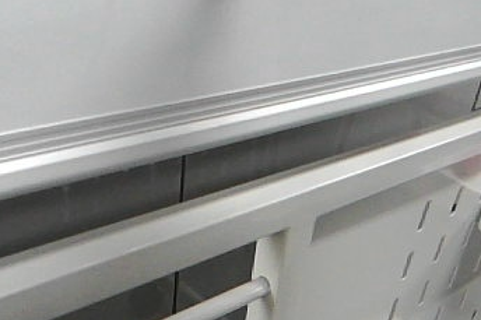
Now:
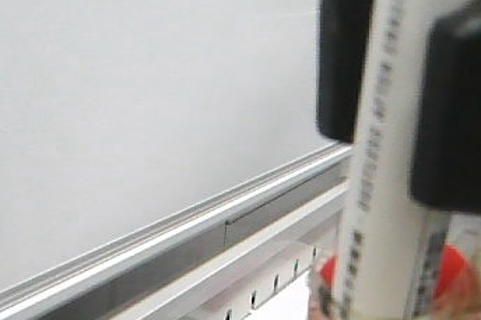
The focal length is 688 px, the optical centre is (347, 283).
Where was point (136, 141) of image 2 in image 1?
out of view
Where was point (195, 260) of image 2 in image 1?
[479, 108]
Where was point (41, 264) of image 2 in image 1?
[364, 59]
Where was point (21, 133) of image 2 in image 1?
out of view
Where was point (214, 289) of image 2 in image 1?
out of view
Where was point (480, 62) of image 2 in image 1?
out of view
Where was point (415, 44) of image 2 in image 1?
out of view
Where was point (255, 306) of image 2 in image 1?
out of view
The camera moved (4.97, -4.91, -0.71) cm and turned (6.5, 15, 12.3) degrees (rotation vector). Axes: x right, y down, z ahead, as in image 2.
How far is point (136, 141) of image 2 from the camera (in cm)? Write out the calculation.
In image 1: out of view, so can't triangulate
Depth ≈ 36.4 cm
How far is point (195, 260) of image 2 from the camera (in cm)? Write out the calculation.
In image 1: (479, 108)
Lens distortion: small
Without the rotation = (479, 108) rotated by (-6.5, -15, -12.3) degrees = (267, 186)
Parallax in y = 186 - 260 = -74 px
Pixels from centre = 186 - 283 = -97 px
Depth = (focal length · move down - pixels from centre · move ahead) / parallax = (688 · (-4.91) - (-97) · (-0.71)) / (-74) = (-3378.08 - 68.87) / (-74) = -3446.95 / (-74) = 46.6 cm
